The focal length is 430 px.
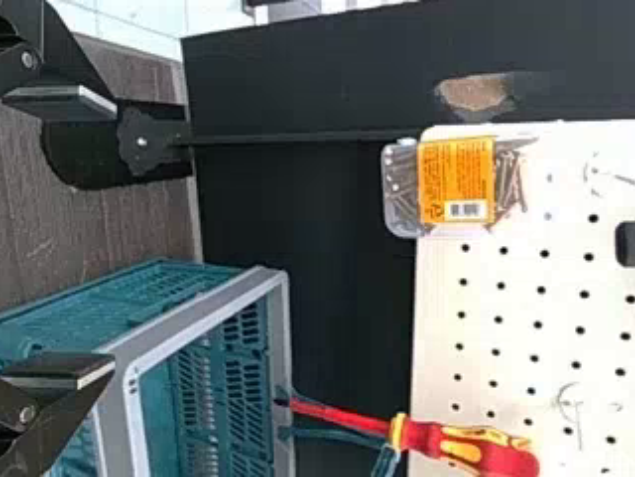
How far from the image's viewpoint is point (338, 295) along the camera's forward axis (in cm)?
45.3

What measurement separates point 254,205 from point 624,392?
1.215ft

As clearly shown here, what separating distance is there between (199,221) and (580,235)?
39.1 cm

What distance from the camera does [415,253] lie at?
41.3cm

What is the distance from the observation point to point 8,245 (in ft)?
1.05

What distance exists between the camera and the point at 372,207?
0.42 metres

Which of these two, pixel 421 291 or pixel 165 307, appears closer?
pixel 165 307

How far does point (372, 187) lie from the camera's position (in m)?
0.42

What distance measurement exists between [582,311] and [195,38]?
18.27 inches

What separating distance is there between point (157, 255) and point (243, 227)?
9.8 cm

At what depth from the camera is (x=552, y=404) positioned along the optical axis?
354 mm

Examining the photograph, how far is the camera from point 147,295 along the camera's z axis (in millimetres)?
354

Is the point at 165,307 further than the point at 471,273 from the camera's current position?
No

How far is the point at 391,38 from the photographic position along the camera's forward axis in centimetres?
39.7

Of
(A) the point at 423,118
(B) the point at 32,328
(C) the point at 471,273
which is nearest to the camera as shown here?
(B) the point at 32,328

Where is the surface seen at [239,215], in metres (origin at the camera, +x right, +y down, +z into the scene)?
(-0.090, -0.026, 0.488)

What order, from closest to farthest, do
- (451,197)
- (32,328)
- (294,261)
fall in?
(451,197) → (32,328) → (294,261)

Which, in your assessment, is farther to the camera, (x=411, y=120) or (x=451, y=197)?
(x=411, y=120)

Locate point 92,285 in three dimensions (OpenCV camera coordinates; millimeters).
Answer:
(-199, 41, 373)

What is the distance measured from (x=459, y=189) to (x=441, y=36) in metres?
0.20

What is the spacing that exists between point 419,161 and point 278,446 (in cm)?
33.4

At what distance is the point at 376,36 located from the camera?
40.2cm

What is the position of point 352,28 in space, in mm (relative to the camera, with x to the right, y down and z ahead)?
(33, -200, 408)
